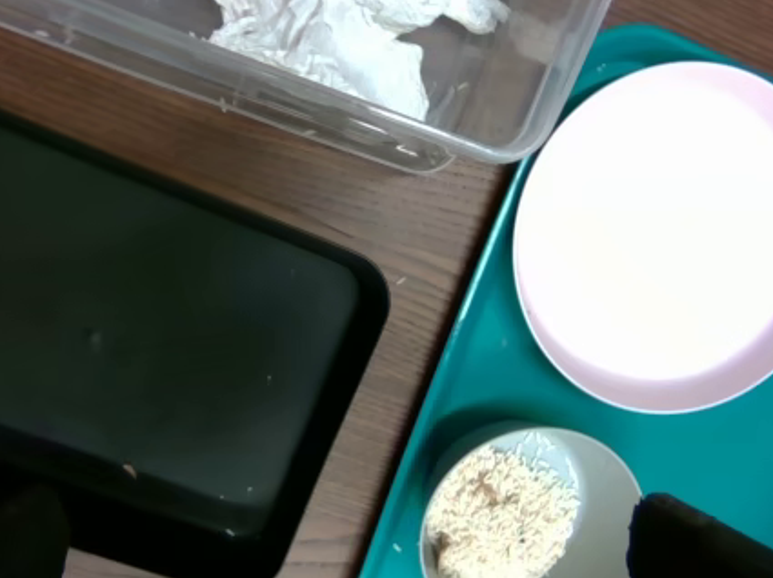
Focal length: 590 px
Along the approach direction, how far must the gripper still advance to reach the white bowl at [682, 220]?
Around 247 mm forward.
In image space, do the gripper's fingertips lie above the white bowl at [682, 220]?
No.
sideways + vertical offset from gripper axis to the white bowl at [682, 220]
Move 186 mm right and 29 mm down.
